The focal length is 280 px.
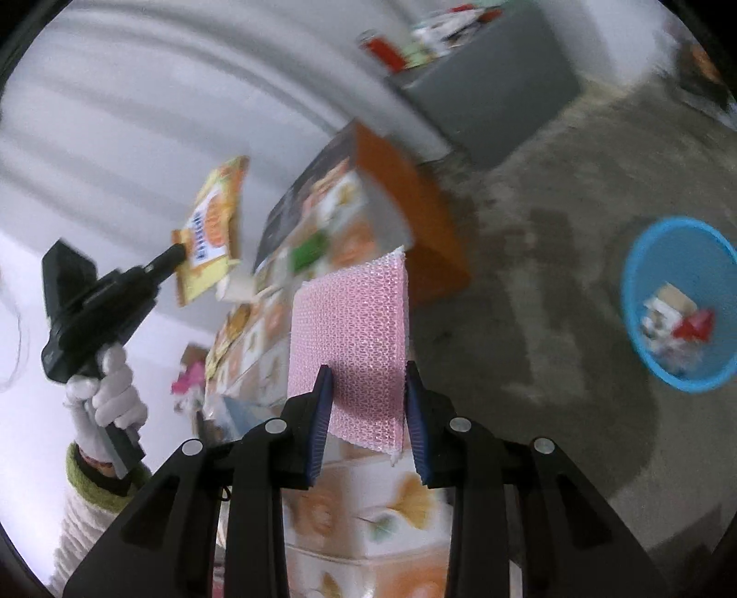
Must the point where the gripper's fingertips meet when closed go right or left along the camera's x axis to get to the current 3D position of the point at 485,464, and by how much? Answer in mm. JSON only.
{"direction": "right", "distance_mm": 30}

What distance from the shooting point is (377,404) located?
0.117m

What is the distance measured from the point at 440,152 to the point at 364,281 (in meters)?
1.129

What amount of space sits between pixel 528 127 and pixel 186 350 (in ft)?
6.241

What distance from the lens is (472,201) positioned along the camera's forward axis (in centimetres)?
84.3

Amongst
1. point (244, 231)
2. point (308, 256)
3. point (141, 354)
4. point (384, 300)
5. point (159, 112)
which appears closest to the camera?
point (384, 300)

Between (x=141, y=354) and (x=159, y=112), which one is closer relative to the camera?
(x=159, y=112)

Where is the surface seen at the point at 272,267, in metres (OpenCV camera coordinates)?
(-0.165, -0.067, 0.481)

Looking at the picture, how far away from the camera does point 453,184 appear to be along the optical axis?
940mm

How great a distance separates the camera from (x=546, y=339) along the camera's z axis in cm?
54.3

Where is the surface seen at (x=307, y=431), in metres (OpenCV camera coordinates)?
(-0.018, 0.039, 0.080)

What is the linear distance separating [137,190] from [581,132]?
5.650 ft

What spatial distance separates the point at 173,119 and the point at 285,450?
121.5 centimetres

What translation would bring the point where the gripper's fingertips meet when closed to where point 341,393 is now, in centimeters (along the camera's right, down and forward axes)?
(-1.3, 0.5, 0.0)

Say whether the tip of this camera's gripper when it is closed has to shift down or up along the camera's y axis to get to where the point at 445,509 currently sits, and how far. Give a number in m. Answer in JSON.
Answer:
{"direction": "down", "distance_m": 0.135}

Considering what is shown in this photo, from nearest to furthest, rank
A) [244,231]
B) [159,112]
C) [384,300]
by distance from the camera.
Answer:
[384,300] < [159,112] < [244,231]

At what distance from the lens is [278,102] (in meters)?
0.717

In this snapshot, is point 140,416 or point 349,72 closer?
point 140,416

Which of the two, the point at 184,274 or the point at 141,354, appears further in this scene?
the point at 141,354

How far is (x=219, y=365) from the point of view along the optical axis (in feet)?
2.162

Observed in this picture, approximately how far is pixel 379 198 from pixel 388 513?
0.449 meters

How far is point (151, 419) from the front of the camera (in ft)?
4.130

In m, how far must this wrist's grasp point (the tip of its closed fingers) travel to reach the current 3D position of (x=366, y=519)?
0.154

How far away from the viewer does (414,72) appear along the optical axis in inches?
24.45

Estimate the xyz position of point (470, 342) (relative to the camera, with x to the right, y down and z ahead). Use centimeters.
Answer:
(26.9, 9.6, 69.7)

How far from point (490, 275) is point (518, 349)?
22.2 centimetres

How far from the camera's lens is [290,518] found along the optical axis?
24.6cm
